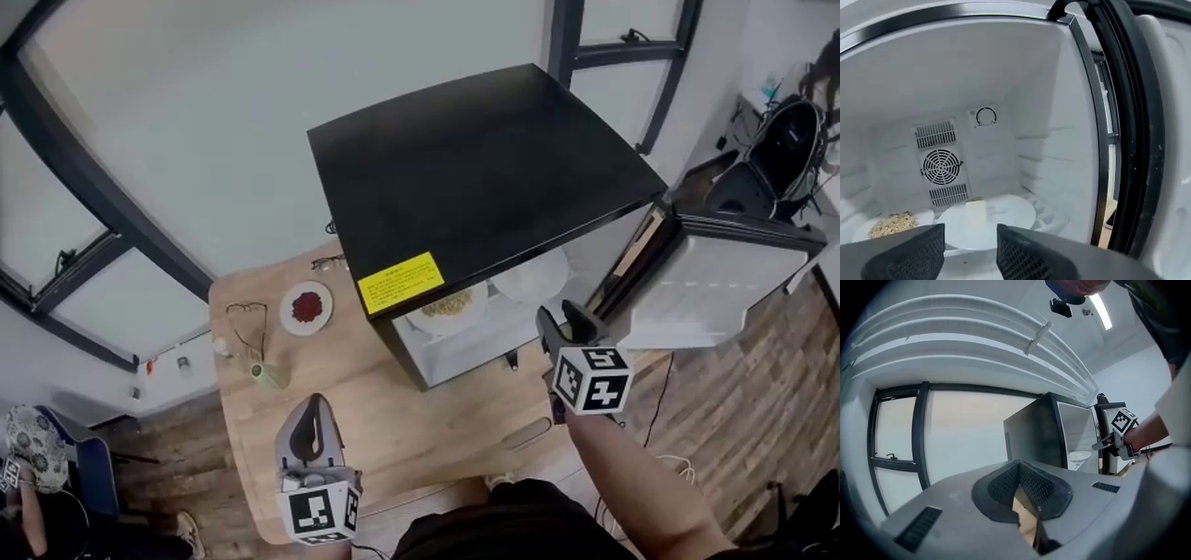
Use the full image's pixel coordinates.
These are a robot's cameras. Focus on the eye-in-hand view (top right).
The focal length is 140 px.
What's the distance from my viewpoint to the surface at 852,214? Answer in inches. 4.5
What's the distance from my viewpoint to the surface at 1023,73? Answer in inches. 8.5
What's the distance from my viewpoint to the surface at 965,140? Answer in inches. 11.6
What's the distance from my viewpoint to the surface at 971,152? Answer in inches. 11.8
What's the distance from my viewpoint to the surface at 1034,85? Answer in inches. 8.4
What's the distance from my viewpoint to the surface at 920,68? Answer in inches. 5.1
